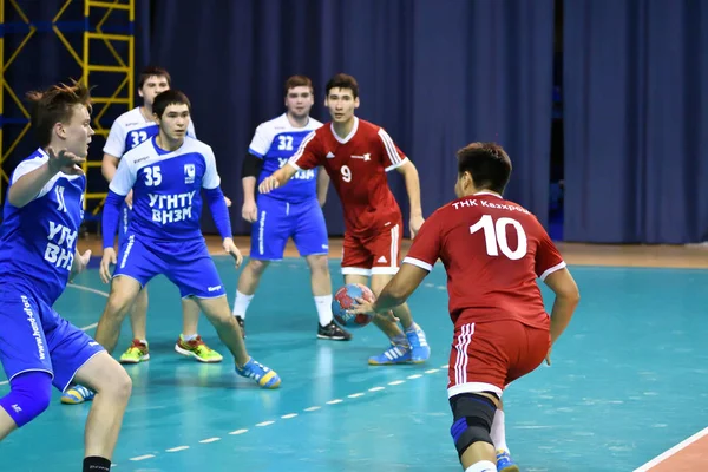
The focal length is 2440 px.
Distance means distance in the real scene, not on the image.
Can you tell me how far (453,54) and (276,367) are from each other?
626 inches

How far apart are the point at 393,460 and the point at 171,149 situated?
3864mm

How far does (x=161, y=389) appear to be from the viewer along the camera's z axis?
47.0 feet

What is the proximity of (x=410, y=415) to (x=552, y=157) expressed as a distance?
19.6m

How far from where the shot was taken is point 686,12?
1167 inches

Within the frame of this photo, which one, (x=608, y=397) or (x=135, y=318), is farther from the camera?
(x=135, y=318)

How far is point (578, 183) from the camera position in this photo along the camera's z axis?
30.9 m

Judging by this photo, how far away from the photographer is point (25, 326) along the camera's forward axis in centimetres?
927

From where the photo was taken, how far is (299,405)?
527 inches

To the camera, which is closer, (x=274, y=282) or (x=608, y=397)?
(x=608, y=397)

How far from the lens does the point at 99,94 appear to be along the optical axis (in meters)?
33.3

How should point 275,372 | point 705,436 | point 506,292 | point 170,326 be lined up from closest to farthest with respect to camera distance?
point 506,292 → point 705,436 → point 275,372 → point 170,326

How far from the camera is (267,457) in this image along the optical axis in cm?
1113

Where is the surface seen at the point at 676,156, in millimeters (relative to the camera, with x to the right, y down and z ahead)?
(3964, -978, 30016)

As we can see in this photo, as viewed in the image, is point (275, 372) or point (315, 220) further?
point (315, 220)

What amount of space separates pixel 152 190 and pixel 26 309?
5007 mm

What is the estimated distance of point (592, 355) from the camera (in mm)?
16297

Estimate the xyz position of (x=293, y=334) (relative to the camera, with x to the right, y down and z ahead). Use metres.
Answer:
(-0.46, 0.74, 18.31)

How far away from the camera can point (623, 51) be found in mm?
30000

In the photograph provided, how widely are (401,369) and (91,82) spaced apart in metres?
18.9

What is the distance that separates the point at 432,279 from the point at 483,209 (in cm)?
1497

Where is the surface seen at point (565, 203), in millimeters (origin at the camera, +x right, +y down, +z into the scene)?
(2688, -412, 31016)

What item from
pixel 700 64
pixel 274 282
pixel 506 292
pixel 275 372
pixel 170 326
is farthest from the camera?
pixel 700 64
